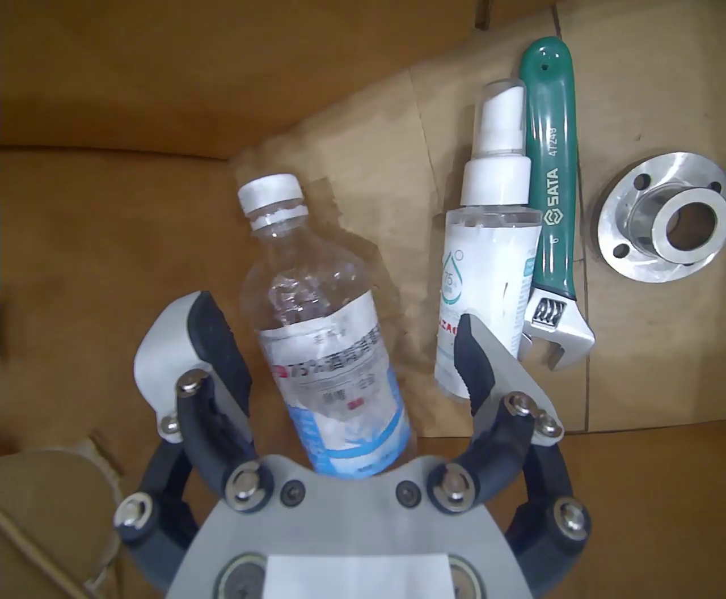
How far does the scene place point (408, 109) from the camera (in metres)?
0.131

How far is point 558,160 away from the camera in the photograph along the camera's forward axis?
0.108 metres

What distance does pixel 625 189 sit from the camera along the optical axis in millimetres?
106

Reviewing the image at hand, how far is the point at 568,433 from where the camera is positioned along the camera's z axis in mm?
163

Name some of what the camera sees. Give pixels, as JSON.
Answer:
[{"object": "clear bottle", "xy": [316, 319]}]

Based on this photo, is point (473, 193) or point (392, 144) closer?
point (473, 193)

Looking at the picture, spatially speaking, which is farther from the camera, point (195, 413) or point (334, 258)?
point (334, 258)

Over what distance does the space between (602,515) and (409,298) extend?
5.74 inches

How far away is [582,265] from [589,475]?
0.114 meters

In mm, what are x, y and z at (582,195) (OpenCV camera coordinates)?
(107, -50, 121)

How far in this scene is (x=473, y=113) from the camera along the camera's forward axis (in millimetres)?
124

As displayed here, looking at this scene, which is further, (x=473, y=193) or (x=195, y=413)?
(x=473, y=193)

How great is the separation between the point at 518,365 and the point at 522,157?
0.079m

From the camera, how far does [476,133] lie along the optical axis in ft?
0.375

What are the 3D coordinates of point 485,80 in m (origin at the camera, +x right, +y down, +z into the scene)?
(0.060, -0.101, 0.117)

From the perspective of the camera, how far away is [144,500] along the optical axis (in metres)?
0.062

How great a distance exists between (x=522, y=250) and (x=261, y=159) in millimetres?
151

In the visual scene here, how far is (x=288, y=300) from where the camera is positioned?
12.3cm
